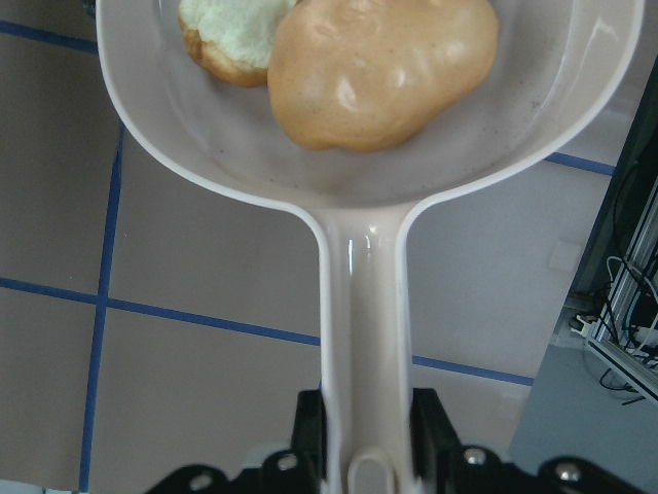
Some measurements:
Question: how far away is pixel (x=38, y=282) from the pale yellow-green spongy chunk located at (x=231, y=30)
In centimeters, please. Round it. Tell me briefly.
Answer: Roughly 38 centimeters.

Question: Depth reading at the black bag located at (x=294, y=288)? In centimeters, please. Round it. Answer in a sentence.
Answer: No black bag in view, so I can't say.

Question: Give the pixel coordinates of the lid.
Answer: No lid in view, so I can't say.

